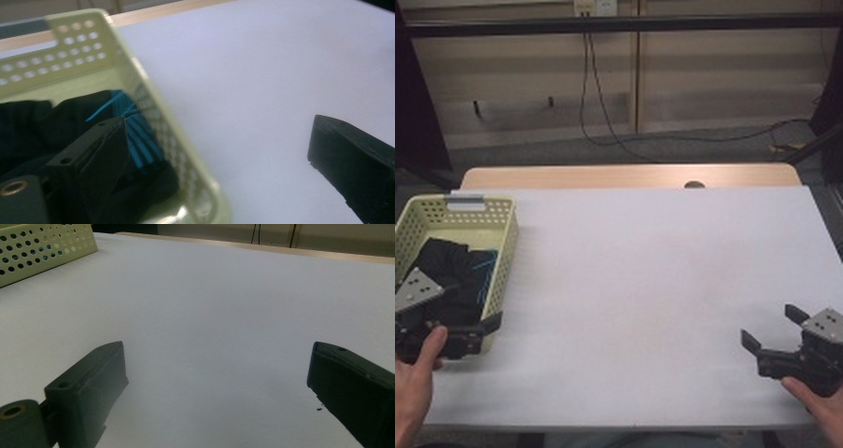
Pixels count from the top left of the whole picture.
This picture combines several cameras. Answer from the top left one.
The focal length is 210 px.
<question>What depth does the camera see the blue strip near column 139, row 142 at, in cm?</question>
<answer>around 18.7cm</answer>
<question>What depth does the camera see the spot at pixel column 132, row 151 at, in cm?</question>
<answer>around 18.0cm</answer>
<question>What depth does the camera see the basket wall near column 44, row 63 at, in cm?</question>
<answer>around 26.2cm</answer>
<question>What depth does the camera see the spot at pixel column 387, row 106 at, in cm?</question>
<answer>around 28.9cm</answer>
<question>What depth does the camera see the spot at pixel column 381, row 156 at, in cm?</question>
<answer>around 6.3cm</answer>
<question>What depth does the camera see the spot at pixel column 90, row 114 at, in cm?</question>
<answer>around 20.2cm</answer>
